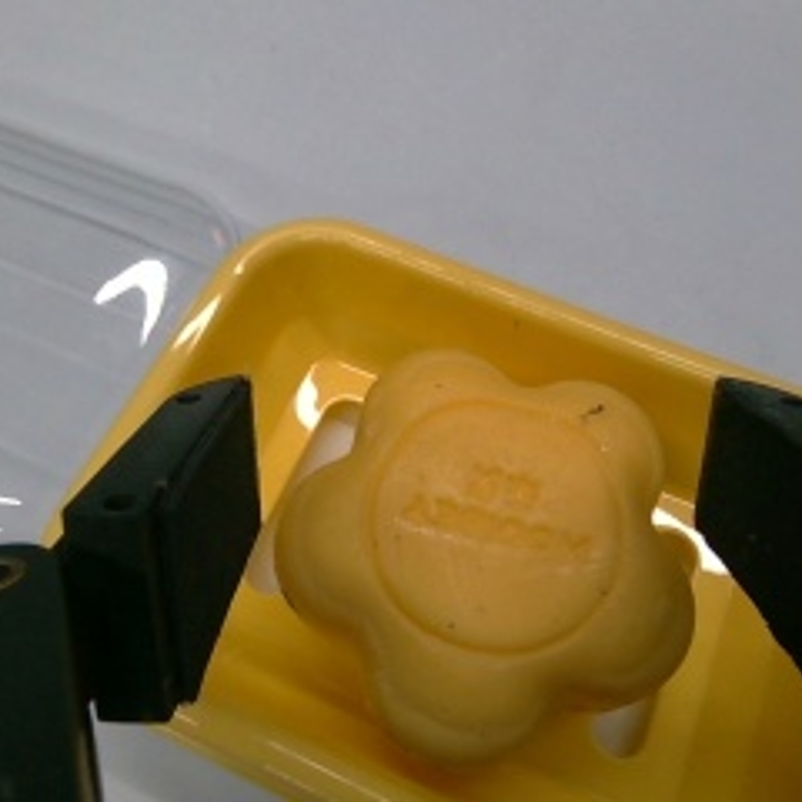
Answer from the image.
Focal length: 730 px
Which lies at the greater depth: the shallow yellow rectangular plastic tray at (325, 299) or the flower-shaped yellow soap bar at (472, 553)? The shallow yellow rectangular plastic tray is further.
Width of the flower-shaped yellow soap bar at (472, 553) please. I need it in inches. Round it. Around 2 inches, I'd say.
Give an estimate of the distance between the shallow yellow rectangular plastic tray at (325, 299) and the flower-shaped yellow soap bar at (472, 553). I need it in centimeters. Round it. Around 7 centimeters.
